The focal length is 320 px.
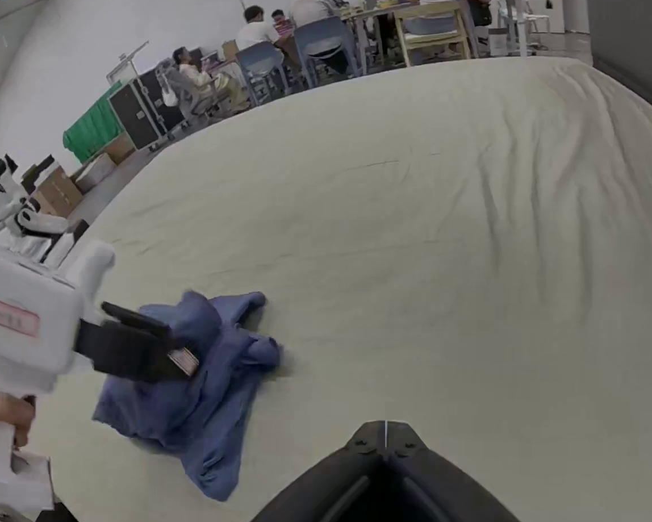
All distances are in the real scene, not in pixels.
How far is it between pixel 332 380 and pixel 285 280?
6.46 inches

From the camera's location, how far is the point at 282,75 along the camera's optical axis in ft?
10.551

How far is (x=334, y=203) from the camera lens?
50.7 cm

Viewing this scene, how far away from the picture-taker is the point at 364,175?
0.539 metres

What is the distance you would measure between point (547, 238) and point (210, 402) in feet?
1.328

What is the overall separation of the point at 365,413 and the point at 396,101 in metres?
0.783

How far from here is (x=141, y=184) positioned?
3.975ft

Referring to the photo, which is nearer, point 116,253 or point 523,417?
point 523,417

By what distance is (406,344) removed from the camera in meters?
0.287

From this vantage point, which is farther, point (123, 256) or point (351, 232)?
point (123, 256)

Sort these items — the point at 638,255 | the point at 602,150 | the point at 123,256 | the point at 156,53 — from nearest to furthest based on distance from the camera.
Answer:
the point at 638,255, the point at 602,150, the point at 123,256, the point at 156,53

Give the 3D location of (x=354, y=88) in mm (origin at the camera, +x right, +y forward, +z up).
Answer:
(77, 1046, 611)

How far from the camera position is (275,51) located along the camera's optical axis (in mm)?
2975

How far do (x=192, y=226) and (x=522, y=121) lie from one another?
0.696 meters

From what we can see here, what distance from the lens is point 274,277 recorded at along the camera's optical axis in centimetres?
42.9

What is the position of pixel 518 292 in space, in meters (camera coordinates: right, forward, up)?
(0.187, 0.277, -0.028)

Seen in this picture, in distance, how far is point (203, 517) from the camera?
0.230 meters

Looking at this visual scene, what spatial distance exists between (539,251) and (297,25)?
321.8cm

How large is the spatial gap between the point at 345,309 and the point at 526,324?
0.611 feet

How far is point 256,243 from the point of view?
50.7cm

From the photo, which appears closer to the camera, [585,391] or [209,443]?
[585,391]

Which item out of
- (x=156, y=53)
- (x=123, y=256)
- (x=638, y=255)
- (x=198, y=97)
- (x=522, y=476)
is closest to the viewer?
(x=522, y=476)

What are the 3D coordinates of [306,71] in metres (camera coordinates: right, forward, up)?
(-0.244, 2.779, 1.800)
